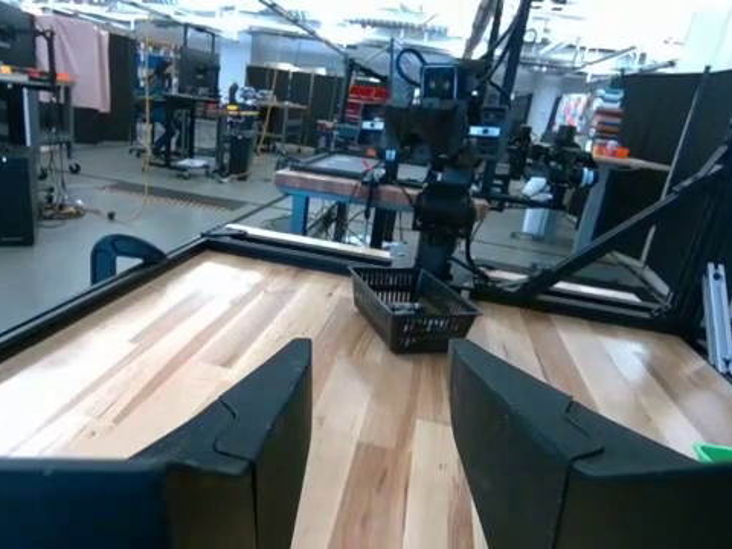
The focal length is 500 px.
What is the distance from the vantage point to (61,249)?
3.187m

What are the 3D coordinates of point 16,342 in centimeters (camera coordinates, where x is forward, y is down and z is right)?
(43.6, 6.3, -32.4)

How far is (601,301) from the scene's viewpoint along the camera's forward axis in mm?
783

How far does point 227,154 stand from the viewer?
5.563 m

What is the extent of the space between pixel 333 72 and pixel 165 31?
182.2 centimetres

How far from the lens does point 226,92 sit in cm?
525.6

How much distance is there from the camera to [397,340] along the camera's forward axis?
544 millimetres

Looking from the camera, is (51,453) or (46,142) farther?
(46,142)

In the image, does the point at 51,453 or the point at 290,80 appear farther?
the point at 290,80

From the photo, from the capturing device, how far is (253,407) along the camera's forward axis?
70 mm

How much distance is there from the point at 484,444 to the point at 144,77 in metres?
5.999

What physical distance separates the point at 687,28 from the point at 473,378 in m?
5.234

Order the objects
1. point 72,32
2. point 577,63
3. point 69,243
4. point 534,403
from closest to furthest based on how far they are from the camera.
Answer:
1. point 534,403
2. point 69,243
3. point 577,63
4. point 72,32

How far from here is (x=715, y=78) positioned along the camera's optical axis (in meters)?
3.604

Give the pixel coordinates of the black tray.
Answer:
(414,305)

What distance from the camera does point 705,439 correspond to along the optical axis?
0.468 m

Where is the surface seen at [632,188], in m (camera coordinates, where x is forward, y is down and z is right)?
(3.815, -0.649, 2.000)

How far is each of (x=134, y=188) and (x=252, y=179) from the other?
55.14 inches
